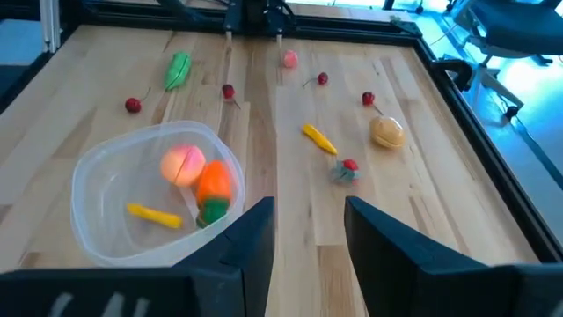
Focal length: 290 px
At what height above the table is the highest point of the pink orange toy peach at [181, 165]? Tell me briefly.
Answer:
Its top is 2 in up.
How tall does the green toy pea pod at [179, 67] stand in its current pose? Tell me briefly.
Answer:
I'd say 1 in.
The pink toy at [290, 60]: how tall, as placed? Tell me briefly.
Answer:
It's 1 in tall.
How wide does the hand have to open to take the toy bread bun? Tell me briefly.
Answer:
Around 2 in across.
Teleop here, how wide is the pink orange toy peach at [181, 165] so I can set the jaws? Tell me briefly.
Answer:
Around 2 in across.
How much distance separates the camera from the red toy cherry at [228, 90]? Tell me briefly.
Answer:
I'd say 19 in.
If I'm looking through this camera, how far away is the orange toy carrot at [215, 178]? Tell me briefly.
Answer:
Estimated at 13 in.
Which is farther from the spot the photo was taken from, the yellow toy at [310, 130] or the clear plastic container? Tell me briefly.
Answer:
The more distant is the yellow toy.
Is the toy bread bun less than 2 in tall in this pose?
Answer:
Yes.
